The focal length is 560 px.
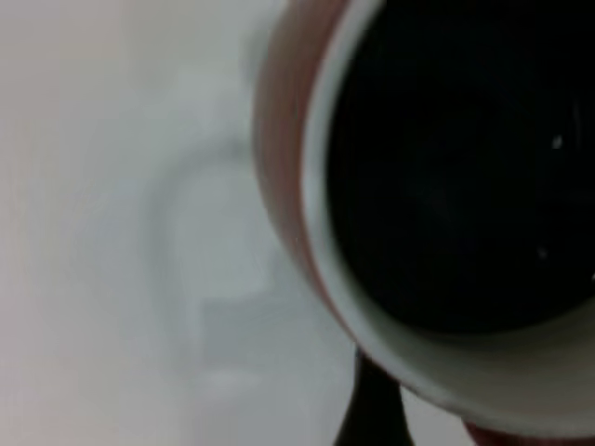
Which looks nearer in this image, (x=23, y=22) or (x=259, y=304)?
(x=23, y=22)

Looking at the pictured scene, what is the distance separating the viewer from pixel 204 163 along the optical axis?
180mm

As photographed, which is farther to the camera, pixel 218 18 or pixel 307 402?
pixel 307 402

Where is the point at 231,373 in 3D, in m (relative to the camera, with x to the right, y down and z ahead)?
(-0.021, 0.051, 0.198)

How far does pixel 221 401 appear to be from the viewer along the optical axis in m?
0.200

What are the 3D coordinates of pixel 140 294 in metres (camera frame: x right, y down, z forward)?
(-0.050, 0.022, 0.188)

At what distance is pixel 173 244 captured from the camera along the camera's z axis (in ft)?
0.606

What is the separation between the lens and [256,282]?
0.626 feet

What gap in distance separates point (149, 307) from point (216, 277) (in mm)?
24

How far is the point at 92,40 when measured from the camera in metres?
0.168

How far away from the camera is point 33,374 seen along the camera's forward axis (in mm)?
190

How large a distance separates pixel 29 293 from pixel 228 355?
68 millimetres

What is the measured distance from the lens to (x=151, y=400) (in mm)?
197

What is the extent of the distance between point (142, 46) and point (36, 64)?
0.031 metres

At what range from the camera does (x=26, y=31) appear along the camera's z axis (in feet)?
0.542

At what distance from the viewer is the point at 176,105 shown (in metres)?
0.174

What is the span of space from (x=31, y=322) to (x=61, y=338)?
1.1 centimetres

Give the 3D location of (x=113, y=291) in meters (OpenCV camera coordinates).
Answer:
(-0.059, 0.021, 0.187)

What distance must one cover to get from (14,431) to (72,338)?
1.58 inches

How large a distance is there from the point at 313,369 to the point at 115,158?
0.322 ft
